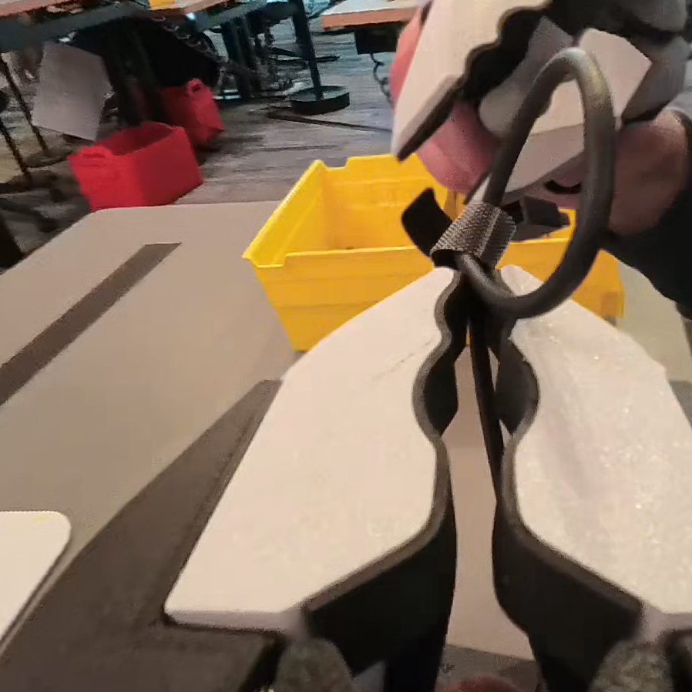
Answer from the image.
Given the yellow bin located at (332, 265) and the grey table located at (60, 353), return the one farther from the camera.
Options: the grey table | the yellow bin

the grey table

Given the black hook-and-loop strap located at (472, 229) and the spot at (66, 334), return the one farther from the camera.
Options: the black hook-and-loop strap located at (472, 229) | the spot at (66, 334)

the spot at (66, 334)

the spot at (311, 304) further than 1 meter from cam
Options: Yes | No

No

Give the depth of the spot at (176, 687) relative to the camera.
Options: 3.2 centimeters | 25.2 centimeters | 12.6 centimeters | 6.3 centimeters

6.3 centimeters

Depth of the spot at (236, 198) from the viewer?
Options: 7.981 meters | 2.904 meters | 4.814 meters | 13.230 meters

2.904 meters

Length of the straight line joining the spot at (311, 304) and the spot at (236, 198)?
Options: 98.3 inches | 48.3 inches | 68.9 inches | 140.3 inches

98.3 inches

